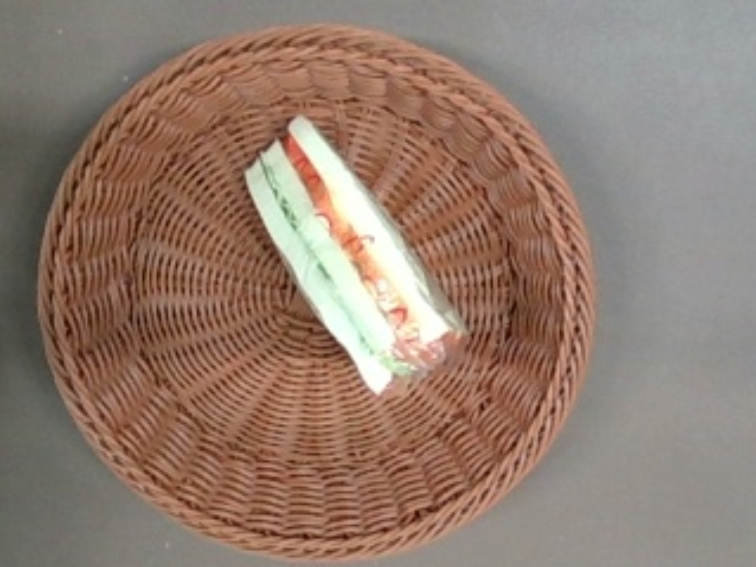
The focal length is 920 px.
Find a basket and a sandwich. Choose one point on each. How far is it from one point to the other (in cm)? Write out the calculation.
Basket: at (133, 447), depth ~ 52.1 cm
Sandwich: at (354, 255), depth ~ 43.4 cm
Offset across the image ~ 16.3 cm
Depth offset = 52.1 - 43.4 = 8.7 cm
Total distance = sqrt(offset across the image**2 + depth offset**2) = sqrt(16.3**2 + 8.7**2) = 18.5 cm
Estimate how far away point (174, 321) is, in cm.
53.2
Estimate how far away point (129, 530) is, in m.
0.589
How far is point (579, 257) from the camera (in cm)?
47.0
